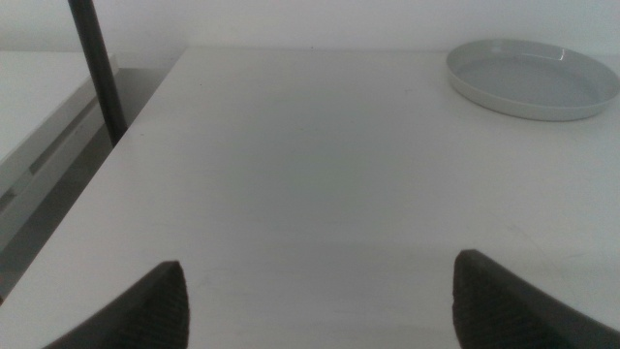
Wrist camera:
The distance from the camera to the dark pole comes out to 38.7 cm.
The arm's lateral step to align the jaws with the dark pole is 18.9 cm left.
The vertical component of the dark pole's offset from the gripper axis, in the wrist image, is 2.5 cm up.
